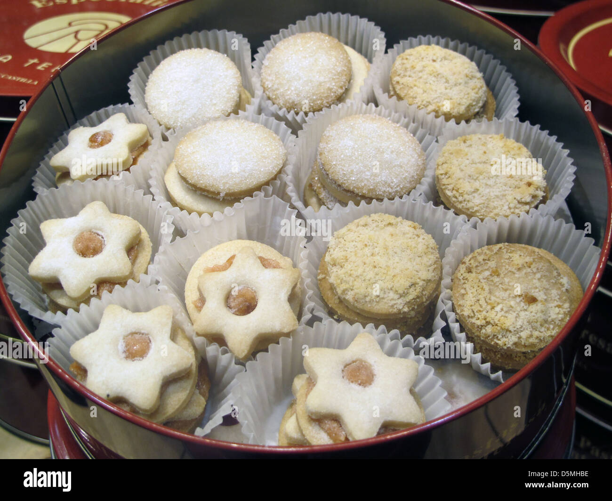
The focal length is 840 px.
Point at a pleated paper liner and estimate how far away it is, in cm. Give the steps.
Position in the image: (287, 364)
Edge pixels: (232, 392), (421, 357)
Size in the image = √((421 - 232)² + (392 - 357)²) = 192 px
Actual size ≈ 7.3 cm
Distance from the camera = focal length · actual size / size in the image = 840 · 7.3 / 192 = 31.9 cm
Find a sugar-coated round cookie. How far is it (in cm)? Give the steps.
Position in the image: (229, 158)
Edge pixels: (173, 162), (286, 153)
Size in the image = √((286 - 173)² + (162 - 153)²) = 113 px
Actual size ≈ 4.8 cm
Distance from the camera = focal length · actual size / size in the image = 840 · 4.8 / 113 = 35.7 cm
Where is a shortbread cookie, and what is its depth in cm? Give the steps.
Position in the image: (356, 394)
Edge pixels: (295, 405), (412, 384)
Size in the image = √((412 - 295)² + (405 - 384)²) = 119 px
Actual size ≈ 4.1 cm
Distance from the camera = focal length · actual size / size in the image = 840 · 4.1 / 119 = 28.9 cm
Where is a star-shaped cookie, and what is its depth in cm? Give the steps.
Position in the image: (125, 369)
Edge pixels: (75, 359), (191, 353)
Size in the image = √((191 - 75)² + (359 - 353)²) = 116 px
Actual size ≈ 4.1 cm
Distance from the camera = focal length · actual size / size in the image = 840 · 4.1 / 116 = 29.7 cm
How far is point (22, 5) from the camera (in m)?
0.426
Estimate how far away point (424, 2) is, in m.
0.401
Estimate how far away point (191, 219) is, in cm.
35.7
